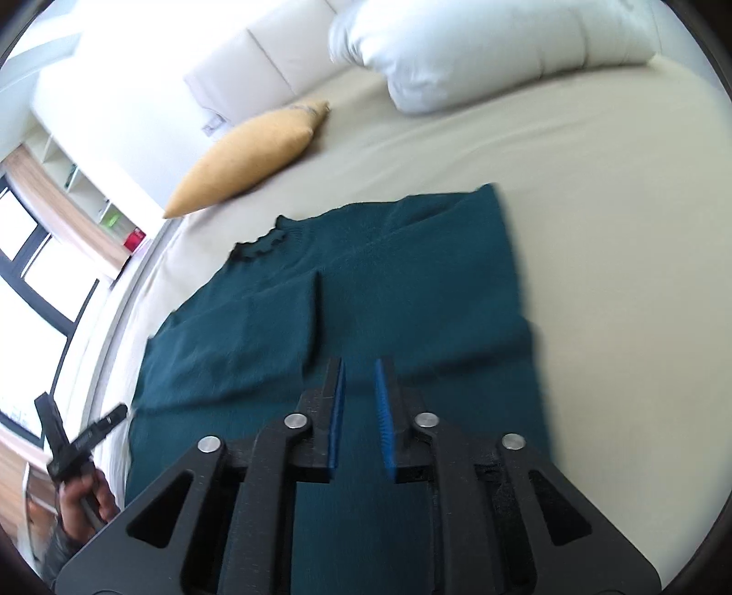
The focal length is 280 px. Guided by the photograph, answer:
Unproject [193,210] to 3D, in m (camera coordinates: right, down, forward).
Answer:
(-0.502, -0.296, 0.720)

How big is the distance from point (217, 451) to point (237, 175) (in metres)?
0.736

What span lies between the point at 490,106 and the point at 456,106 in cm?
6.8

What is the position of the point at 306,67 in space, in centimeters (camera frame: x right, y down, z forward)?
(-32.0, -139.2, 120.2)

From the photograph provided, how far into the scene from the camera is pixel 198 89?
1427mm

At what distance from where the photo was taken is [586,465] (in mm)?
106

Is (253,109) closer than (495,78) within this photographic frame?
No

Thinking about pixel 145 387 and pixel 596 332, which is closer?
pixel 596 332

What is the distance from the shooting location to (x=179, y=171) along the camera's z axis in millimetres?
1897

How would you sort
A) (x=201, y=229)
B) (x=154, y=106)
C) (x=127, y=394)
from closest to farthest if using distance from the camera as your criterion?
(x=127, y=394) → (x=201, y=229) → (x=154, y=106)

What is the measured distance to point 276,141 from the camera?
57.1 cm

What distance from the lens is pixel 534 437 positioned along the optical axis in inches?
5.36

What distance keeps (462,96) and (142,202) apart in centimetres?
257.6

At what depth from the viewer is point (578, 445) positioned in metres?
0.116

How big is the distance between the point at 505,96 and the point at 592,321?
1.562 feet

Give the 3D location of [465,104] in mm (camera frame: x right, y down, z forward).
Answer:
(192, -382, 411)

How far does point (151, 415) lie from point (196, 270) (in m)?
0.365

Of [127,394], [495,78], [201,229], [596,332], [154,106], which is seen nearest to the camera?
[596,332]

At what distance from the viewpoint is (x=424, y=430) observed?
0.076m

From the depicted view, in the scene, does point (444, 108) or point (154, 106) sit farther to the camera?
point (154, 106)

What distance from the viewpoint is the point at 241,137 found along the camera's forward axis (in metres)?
0.597

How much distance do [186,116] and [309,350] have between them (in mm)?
2545

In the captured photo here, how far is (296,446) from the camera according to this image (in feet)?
0.244
